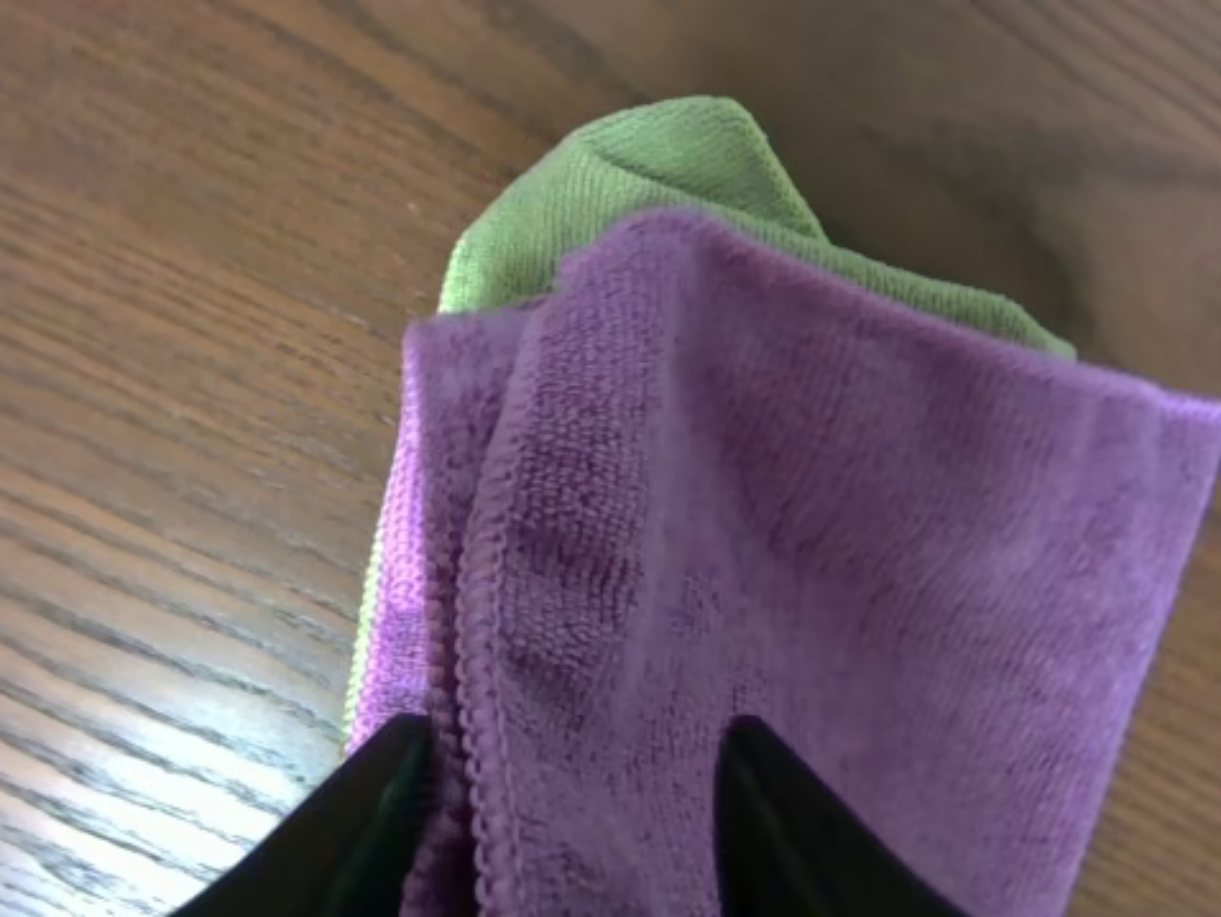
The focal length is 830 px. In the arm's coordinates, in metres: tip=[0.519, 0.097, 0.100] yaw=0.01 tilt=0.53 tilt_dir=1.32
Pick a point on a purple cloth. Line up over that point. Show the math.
Purple cloth: pixel (775, 501)
Where the gripper would land: (498, 621)
Offset right in the picture ≈ 0.050 m
Offset up in the picture ≈ 0.029 m
Picture right, in the arm's axes = (cos(yaw), sin(yaw)) = (cos(0.01), sin(0.01)) = (1.000, 0.010)
Picture up, in the arm's axes = (-sin(yaw), cos(yaw)) = (-0.010, 1.000)
Move = offset right · picture right + offset up · picture up = 0.050 · (1.000, 0.010) + 0.029 · (-0.010, 1.000) = (0.050, 0.030) m
Goal = tip + move = (0.519, 0.097) + (0.050, 0.030) = (0.569, 0.127) m
Distance to move = √(0.050² + 0.030²) = 0.058 m
Already lined up (within 0.02 m)? 0.058 ≥ 0.02, so no
